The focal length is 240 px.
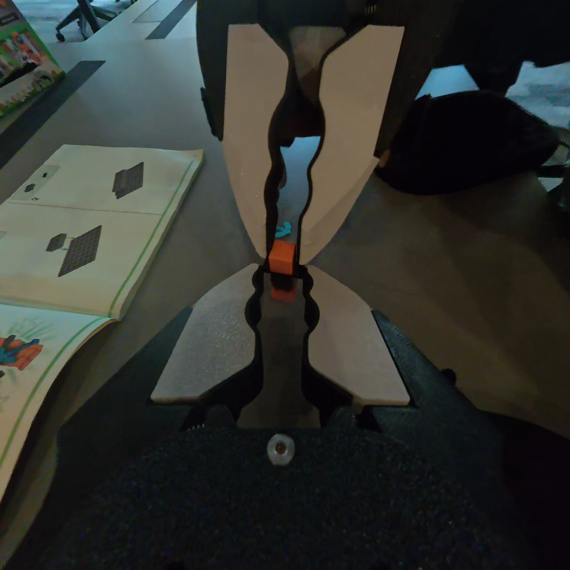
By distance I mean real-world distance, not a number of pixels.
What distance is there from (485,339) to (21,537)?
0.922 ft

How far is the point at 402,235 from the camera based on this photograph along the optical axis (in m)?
0.202

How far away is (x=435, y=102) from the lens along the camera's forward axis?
0.264m

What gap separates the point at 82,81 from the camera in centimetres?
37.5

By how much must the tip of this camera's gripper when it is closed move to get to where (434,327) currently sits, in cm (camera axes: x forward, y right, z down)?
(1.9, 10.3, 3.8)

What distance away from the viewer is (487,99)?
0.858ft

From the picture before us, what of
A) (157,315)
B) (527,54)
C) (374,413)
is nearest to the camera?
(374,413)

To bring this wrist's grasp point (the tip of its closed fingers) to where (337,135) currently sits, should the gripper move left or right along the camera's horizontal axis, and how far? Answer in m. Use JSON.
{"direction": "right", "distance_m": 0.022}

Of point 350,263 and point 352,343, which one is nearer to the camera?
point 352,343

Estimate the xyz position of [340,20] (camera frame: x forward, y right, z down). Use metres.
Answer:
(0.092, 0.021, -0.101)

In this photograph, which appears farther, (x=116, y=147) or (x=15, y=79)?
(x=15, y=79)

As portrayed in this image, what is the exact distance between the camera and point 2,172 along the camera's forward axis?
0.267m

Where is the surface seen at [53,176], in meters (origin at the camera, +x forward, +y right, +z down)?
(0.256, -0.248, -0.116)

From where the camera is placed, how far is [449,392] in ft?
0.213

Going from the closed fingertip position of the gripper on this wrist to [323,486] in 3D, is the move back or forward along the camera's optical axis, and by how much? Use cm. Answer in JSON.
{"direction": "back", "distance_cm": 10.0}

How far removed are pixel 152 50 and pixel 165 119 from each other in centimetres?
24.4

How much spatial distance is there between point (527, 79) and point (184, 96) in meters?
2.687

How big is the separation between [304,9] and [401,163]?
164 millimetres

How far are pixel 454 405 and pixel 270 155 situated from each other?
108mm

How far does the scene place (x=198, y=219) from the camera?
22.1cm

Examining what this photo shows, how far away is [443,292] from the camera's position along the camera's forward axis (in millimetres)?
175

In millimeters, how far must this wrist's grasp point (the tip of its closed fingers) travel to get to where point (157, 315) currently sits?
102

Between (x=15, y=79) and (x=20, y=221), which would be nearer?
(x=20, y=221)

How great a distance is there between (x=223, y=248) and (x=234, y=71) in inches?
4.86

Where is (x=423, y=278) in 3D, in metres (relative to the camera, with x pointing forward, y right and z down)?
(0.182, 0.105, -0.005)

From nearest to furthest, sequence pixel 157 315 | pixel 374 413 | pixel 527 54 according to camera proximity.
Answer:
pixel 374 413, pixel 157 315, pixel 527 54

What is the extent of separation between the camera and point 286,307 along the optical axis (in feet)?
0.572
